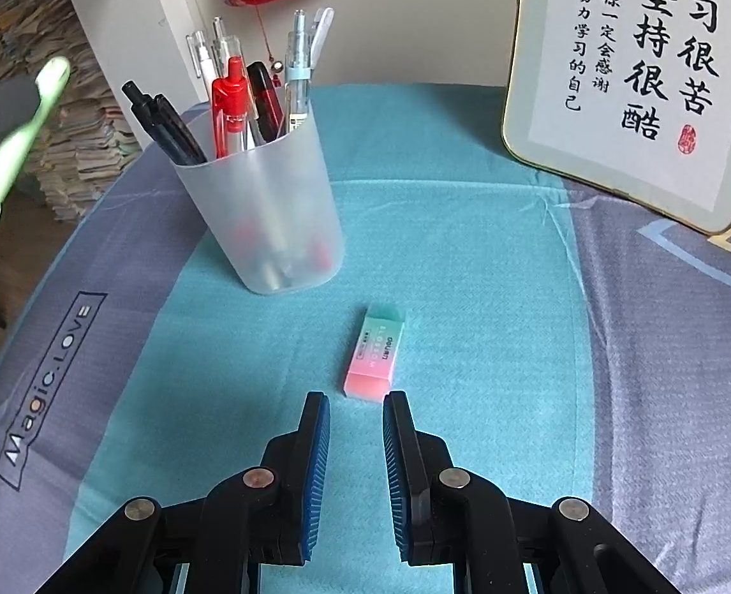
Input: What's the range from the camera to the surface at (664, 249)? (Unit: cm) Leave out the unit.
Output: 19.8
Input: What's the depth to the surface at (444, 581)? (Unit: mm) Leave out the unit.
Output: 123
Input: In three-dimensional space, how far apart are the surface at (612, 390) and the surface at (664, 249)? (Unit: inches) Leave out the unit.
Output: 4.4
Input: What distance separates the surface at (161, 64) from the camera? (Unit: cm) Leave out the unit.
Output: 55.2
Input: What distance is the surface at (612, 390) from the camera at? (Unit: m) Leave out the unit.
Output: 0.158
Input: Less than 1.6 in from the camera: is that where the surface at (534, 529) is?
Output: No.
